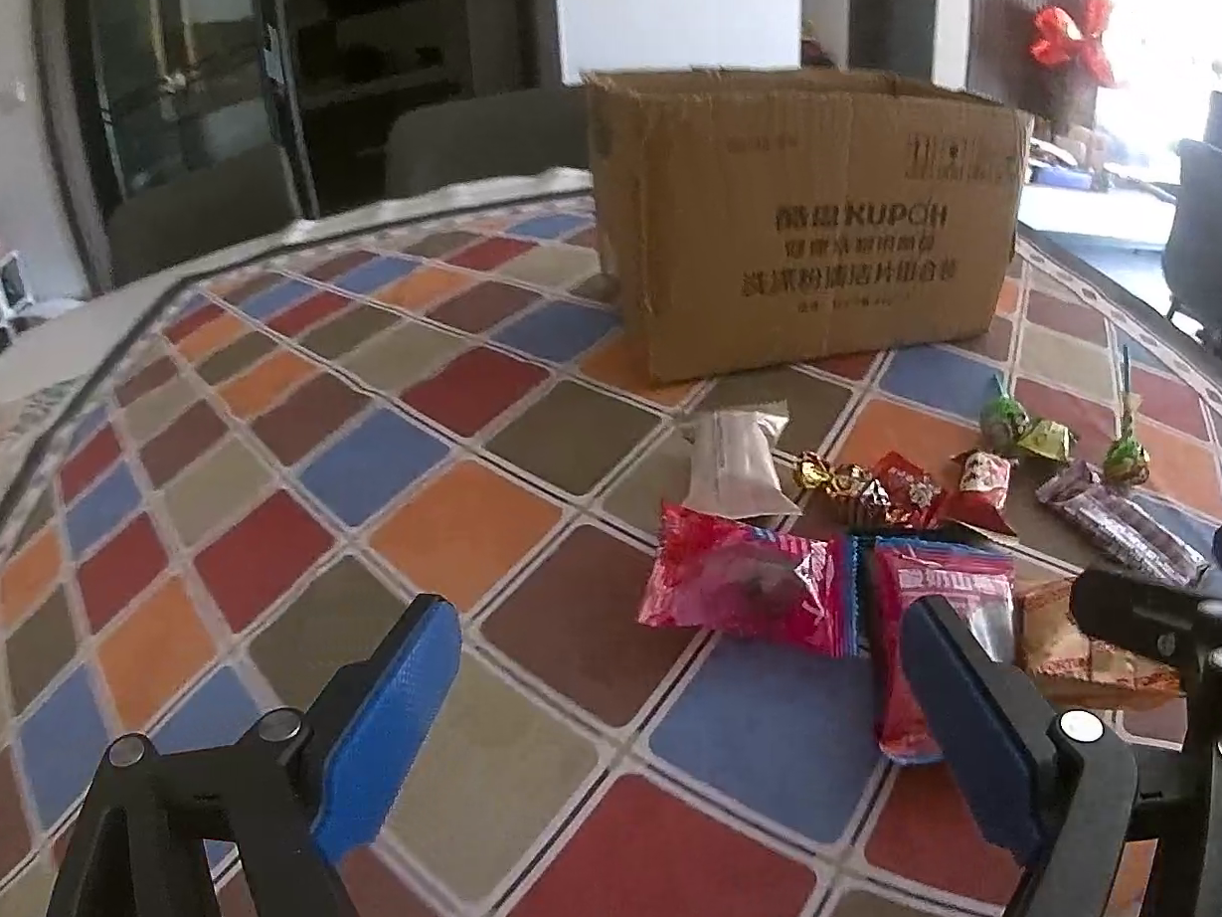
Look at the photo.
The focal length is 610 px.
width of the red snack packet at (727, 577)? (Unit: inches) Number only. Answer: 1.4
Depth estimate for the cardboard box at (804, 214), please. (Unit: inches) Number only. Answer: 10.8
How long do you think the red snack packet at (727, 577) is? (Unit: inches) Number only. Answer: 2.7
What distance separates the red snack packet at (727, 577) from the camera? (Unit: inches) Number only. Answer: 7.6
Measure the straight-line distance from the red snack packet at (727, 577) to the cardboard box at (804, 214). (Unit: inches) Number only. Answer: 7.0
